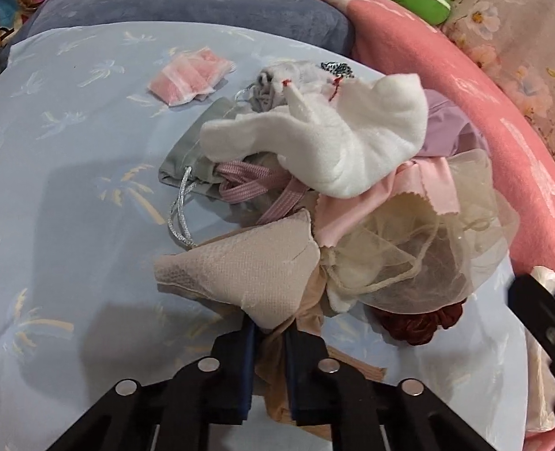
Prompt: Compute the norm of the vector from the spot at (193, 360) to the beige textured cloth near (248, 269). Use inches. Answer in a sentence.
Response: The distance from the spot at (193, 360) to the beige textured cloth near (248, 269) is 2.2 in.

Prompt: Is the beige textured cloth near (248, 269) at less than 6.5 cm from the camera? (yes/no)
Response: No

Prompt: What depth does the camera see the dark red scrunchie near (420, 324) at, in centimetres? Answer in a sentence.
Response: The dark red scrunchie near (420, 324) has a depth from the camera of 13.8 cm.

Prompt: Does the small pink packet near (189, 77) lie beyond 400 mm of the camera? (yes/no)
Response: No

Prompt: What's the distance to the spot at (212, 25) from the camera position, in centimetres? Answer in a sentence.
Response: The distance between the lens and the spot at (212, 25) is 27.8 cm.

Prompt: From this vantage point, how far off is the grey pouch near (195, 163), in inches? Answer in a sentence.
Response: The grey pouch near (195, 163) appears at a camera distance of 5.7 in.

